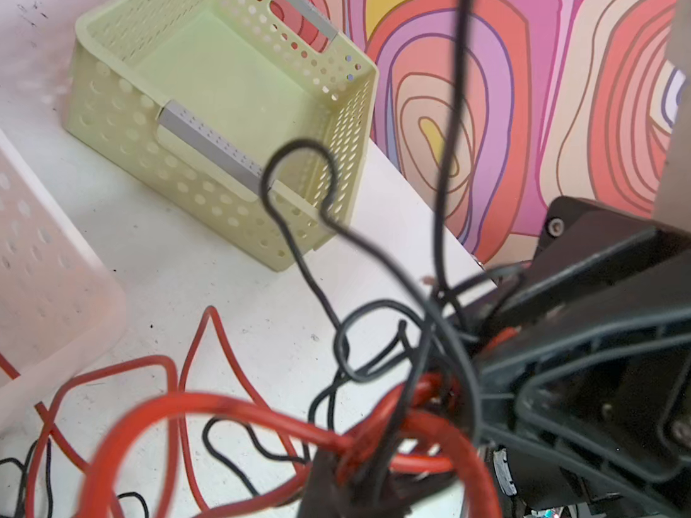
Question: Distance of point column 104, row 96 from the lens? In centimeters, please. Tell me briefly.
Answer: About 26.4 cm.

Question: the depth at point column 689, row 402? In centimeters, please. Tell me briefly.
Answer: Point column 689, row 402 sits about 10.6 cm away.

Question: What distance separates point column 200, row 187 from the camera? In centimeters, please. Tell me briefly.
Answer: Approximately 30.5 cm.

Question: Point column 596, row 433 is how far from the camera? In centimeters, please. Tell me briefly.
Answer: The depth is 10.7 cm.

